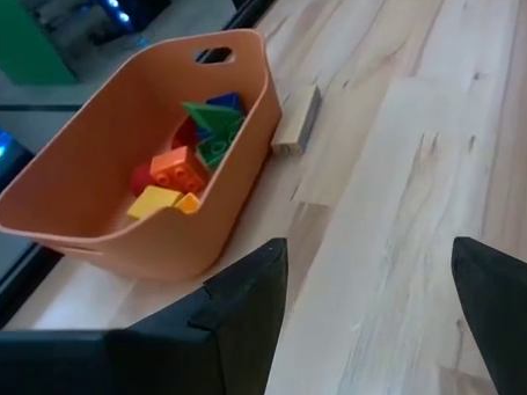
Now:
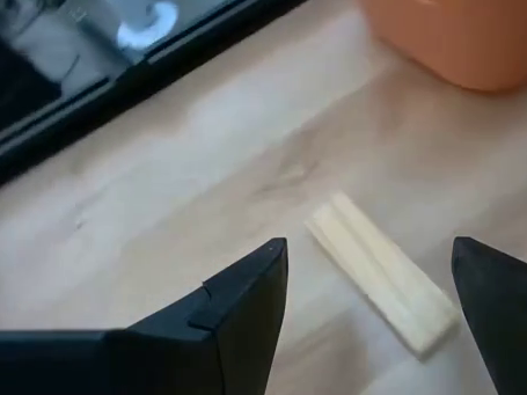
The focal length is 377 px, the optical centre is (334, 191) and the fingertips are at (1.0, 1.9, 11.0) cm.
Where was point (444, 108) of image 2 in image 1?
[174, 292]
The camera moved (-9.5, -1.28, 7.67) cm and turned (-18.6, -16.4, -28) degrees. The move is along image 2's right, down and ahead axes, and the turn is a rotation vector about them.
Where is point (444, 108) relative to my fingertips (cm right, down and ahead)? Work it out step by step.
In image 1: (174, 292)
Lens distortion: small
Corrected for the turn = (174, 292) rotated by (18.6, 16.4, 28) degrees = (291, 114)
Shift in x = 291 − 444 = -153 px
Pixels from centre = 291 − 334 = -43 px
Depth = (focal length × move right − pixels from centre × move ahead) / shift = (377 × (-9.5) − (-43) × 7.67) / (-153) = (-3581.5 − (-329.81)) / (-153) = -3251.69 / (-153) = 21.3 cm
Right of the camera = (x − centre x) × depth / focal length = (444 − 334) × 21.3 / 377 = 6.2 cm
Down from the camera = (y − centre y) × depth / focal length = (108 − 191) × 21.3 / 377 = -4.7 cm
Offset = (right, down, depth) − fingertips = (6.2, -4.7, 21.3) − (1.0, 1.9, 11.0) = (5.2, -6.6, 10.3) cm
Between the fingers? no
